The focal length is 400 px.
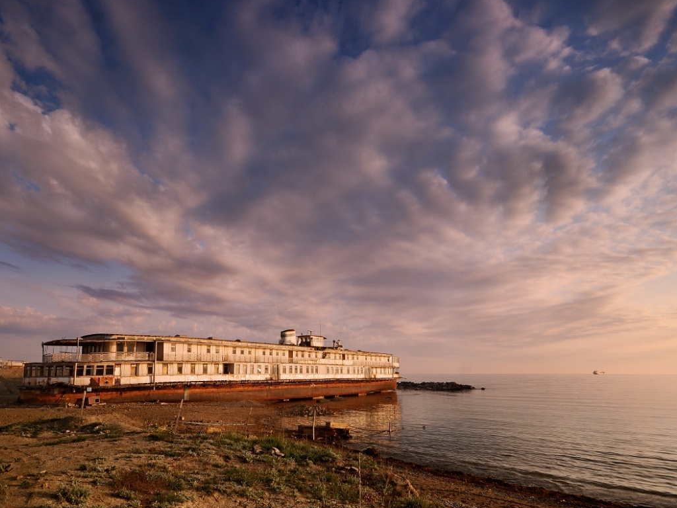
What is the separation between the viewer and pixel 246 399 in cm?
5591

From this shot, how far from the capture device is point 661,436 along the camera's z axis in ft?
132

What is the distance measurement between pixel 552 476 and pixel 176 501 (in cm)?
2436

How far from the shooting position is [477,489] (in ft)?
73.7

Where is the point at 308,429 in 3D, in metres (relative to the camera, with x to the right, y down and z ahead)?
(-2.64, 15.86, 35.63)

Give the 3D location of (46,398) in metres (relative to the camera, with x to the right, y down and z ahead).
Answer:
(-29.75, 14.95, 41.81)

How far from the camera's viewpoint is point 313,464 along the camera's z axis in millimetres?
21236

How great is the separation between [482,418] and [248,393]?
32.7 m

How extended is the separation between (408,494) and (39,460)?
16.2m

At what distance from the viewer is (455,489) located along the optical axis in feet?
72.3

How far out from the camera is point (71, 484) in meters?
14.2

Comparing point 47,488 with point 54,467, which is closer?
point 47,488

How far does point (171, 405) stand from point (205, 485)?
3319 cm

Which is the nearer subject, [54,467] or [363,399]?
[54,467]

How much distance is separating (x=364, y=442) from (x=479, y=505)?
1612 cm

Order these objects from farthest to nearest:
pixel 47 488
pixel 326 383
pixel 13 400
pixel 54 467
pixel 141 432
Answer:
pixel 326 383 > pixel 13 400 > pixel 141 432 > pixel 54 467 > pixel 47 488

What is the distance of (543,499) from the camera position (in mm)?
21589

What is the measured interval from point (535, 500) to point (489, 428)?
25.8 metres

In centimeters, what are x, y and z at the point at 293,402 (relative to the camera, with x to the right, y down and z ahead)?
(-719, 2414, 6418)

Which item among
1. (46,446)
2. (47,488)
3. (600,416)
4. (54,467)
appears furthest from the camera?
(600,416)

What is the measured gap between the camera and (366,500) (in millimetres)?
16660

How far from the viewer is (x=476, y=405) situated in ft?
244

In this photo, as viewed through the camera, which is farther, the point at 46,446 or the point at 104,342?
the point at 104,342
